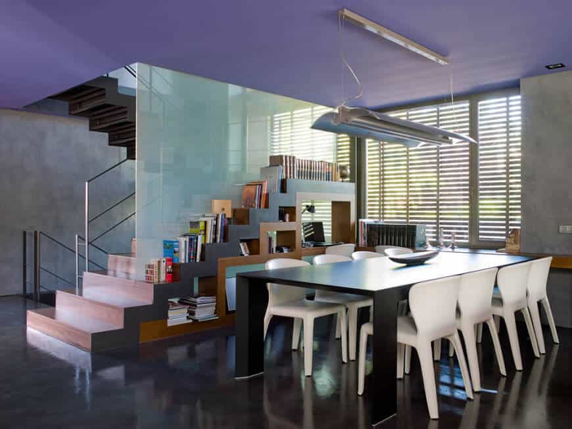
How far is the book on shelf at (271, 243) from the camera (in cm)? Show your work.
Edge pixels: (272, 231), (272, 253)
Physical span ~ 27.2 cm
Span in pixels = 253 - 231 = 22 px
Focal length ~ 500 px
Distance = focal length * physical span / span in pixels = 500 * 27.2 / 22 = 618.2 cm
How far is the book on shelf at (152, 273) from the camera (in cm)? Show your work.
Edge pixels: (150, 262), (152, 283)
Physical span ~ 21.4 cm
Span in pixels = sqrt((152 - 150)**2 + (283 - 262)**2) = 21 px
Distance = focal length * physical span / span in pixels = 500 * 21.4 / 21 = 509.5 cm
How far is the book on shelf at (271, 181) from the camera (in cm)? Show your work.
Edge pixels: (270, 166), (270, 193)
Physical span ~ 33.6 cm
Span in pixels = 193 - 166 = 27 px
Distance = focal length * physical span / span in pixels = 500 * 33.6 / 27 = 622.2 cm
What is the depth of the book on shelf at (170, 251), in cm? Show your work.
Edge pixels: (173, 239), (173, 262)
Physical span ~ 23.7 cm
Span in pixels = 262 - 239 = 23 px
Distance = focal length * physical span / span in pixels = 500 * 23.7 / 23 = 515.2 cm
